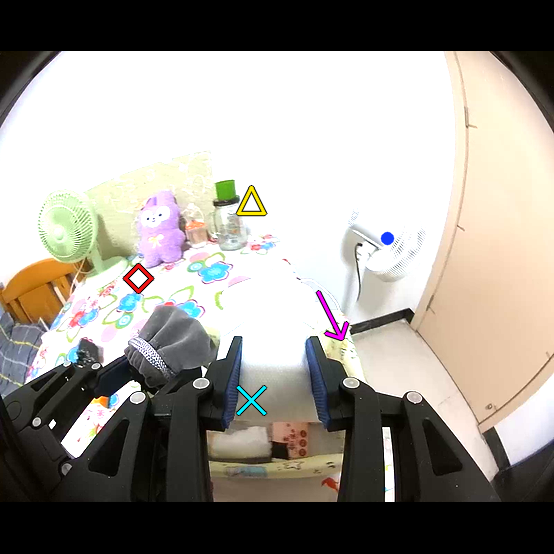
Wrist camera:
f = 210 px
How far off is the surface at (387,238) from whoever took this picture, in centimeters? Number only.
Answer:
60.4
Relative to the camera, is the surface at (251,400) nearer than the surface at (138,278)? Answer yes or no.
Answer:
Yes.
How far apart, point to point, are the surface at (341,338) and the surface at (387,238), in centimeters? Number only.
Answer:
54.1
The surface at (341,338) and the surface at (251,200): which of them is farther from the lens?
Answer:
surface at (251,200)
